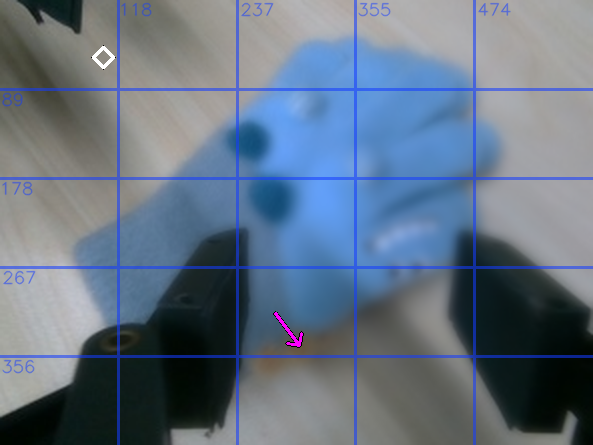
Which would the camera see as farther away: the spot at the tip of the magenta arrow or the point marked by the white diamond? the point marked by the white diamond
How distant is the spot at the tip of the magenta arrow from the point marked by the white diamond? roughly 14.8 cm
